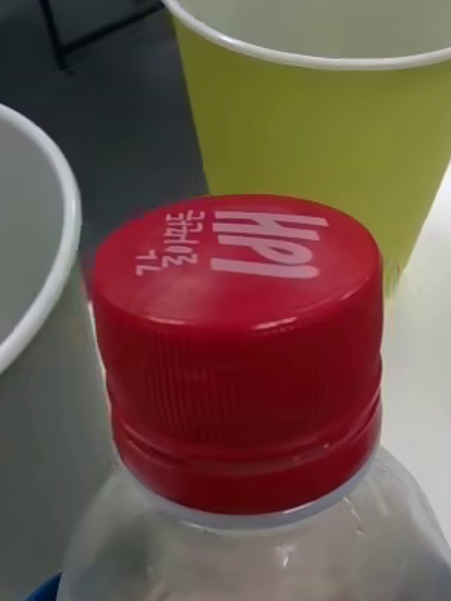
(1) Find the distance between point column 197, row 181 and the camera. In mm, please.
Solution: Its depth is about 1701 mm.
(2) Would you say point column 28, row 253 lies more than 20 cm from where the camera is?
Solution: Yes.
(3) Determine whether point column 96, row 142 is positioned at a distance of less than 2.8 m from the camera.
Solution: Yes.
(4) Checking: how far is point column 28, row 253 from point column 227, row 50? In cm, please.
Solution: It's about 15.0 cm.
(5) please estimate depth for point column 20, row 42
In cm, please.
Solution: That's 223.6 cm.
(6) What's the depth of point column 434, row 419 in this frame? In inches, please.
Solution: Looks like 16.6 in.
